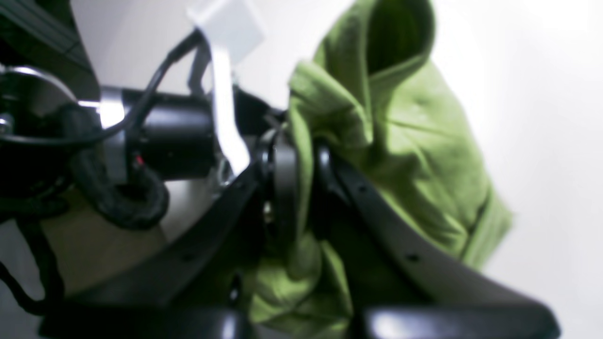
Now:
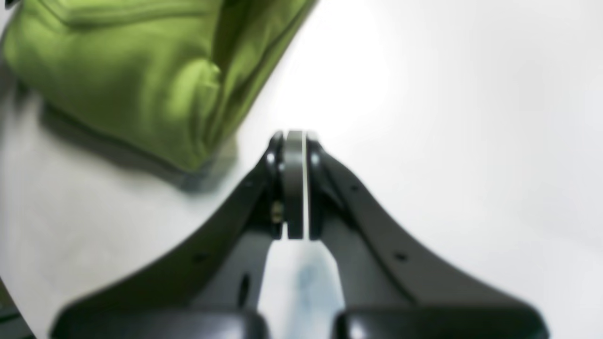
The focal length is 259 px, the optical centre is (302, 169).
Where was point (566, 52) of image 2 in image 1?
out of view
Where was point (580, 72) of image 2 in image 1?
out of view
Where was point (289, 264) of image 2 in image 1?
out of view
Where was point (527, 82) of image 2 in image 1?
out of view
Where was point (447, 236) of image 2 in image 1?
out of view
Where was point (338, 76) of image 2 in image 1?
[553, 226]
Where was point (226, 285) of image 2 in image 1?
on the gripper
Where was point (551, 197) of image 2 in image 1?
out of view
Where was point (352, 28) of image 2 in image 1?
[566, 182]
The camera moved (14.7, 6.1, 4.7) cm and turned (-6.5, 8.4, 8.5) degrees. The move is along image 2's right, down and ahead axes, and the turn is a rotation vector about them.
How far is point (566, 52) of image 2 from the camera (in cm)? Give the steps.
Match in image 1: out of view, so can't triangulate
Estimated depth ≈ 18.4 cm
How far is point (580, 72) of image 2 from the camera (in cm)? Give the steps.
Match in image 1: out of view, so can't triangulate
Estimated depth ≈ 18.1 cm
